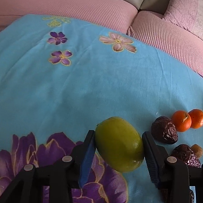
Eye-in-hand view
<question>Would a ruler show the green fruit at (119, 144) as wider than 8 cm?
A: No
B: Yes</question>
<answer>A: No</answer>
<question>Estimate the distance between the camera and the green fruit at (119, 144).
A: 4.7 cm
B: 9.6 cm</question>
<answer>B: 9.6 cm</answer>
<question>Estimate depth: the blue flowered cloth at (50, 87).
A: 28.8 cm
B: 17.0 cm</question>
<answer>B: 17.0 cm</answer>
